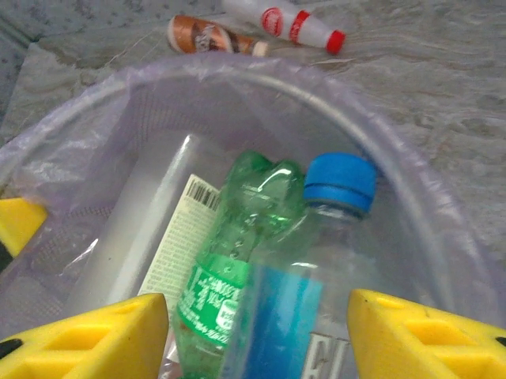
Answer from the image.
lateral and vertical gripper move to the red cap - right 12.0 cm / up 7.9 cm
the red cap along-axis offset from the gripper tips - 42.5 cm
